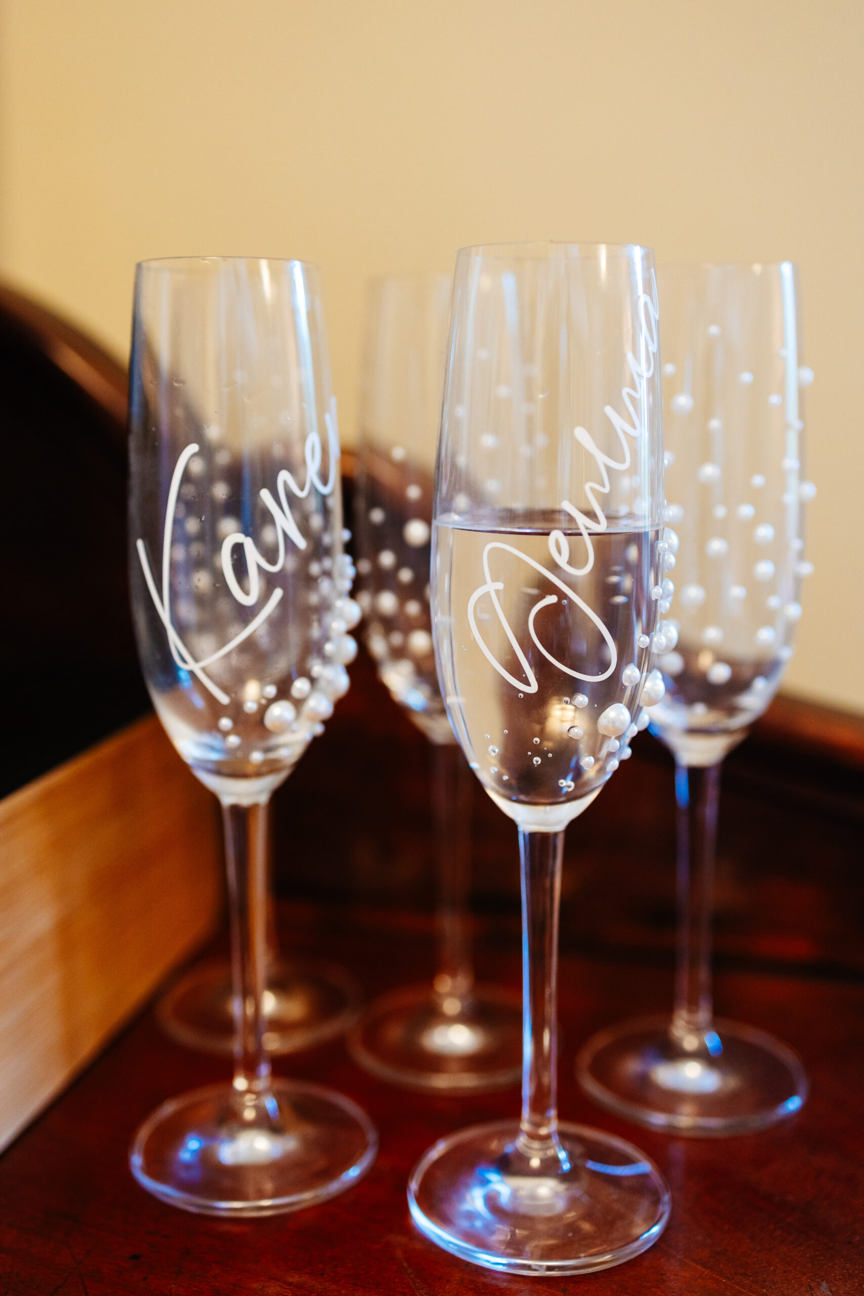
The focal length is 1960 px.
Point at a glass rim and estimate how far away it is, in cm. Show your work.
Pixel: (549, 246)
Edges: (456, 254), (653, 249)
Apparent span = √((653 − 456)² + (254 − 249)²) = 197 px
Actual span ≈ 4.4 cm
Depth = focal length × actual span ÷ apparent span = 1960 × 4.4 ÷ 197 = 43.8 cm
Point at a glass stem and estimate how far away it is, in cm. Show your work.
Pixel: (539, 991)
Edges: (534, 1165), (542, 834)
Apparent span = √((542 − 534)² + (1165 − 834)²) = 331 px
Actual span ≈ 8.1 cm
Depth = focal length × actual span ÷ apparent span = 1960 × 8.1 ÷ 331 = 48.0 cm
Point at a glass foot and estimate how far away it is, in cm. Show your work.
Pixel: (538, 1202)
Edges: (408, 1194), (667, 1209)
Apparent span = √((667 − 408)² + (1209 − 1194)²) = 259 px
Actual span ≈ 6.3 cm
Depth = focal length × actual span ÷ apparent span = 1960 × 6.3 ÷ 259 = 47.7 cm
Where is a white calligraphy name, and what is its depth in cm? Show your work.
Pixel: (584, 521)
Edges: (515, 684), (654, 280)
Apparent span = √((654 − 515)² + (684 − 280)²) = 427 px
Actual span ≈ 9.5 cm
Depth = focal length × actual span ÷ apparent span = 1960 × 9.5 ÷ 427 = 43.6 cm
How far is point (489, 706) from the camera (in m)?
0.44
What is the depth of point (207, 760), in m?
0.49
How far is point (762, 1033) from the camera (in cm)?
58.2
